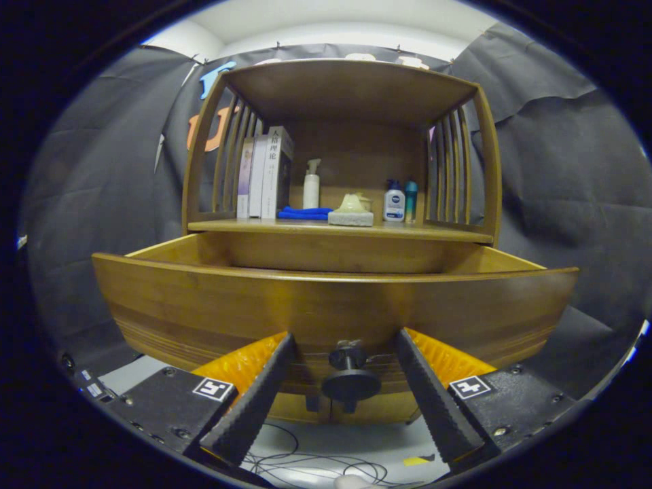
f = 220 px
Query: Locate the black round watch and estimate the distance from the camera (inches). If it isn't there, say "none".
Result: none
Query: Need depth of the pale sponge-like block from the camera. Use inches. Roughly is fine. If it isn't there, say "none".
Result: 13
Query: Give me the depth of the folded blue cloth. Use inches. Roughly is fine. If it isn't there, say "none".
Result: 20
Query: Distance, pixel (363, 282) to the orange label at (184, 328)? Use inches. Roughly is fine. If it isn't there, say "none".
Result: none
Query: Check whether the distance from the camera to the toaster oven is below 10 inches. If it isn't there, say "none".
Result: none
